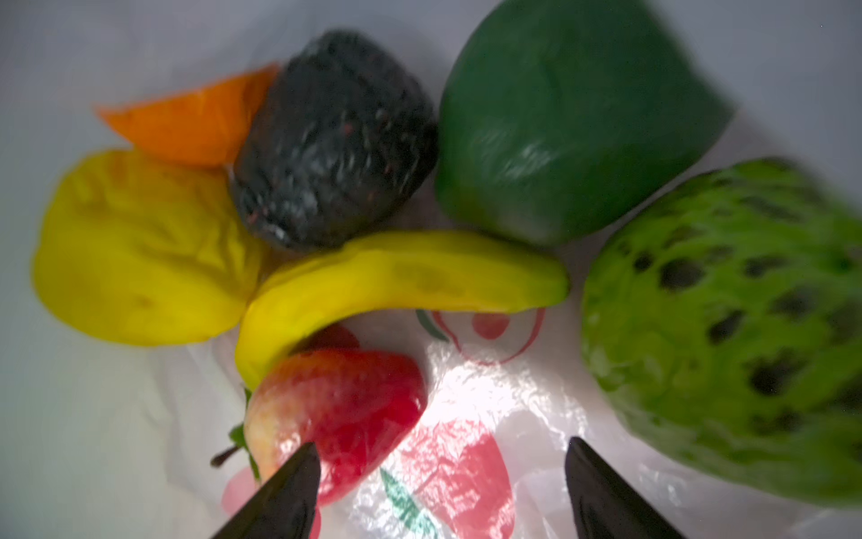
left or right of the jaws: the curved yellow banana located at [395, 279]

That's left.

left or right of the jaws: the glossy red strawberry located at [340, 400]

That's left.

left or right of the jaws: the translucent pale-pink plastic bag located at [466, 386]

That's right.

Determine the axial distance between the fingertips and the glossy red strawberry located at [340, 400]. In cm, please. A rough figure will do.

Still 2 cm.

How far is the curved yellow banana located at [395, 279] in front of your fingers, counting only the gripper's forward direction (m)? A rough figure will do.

0.03 m ahead.

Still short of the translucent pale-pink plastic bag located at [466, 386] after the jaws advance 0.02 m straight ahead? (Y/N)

Y

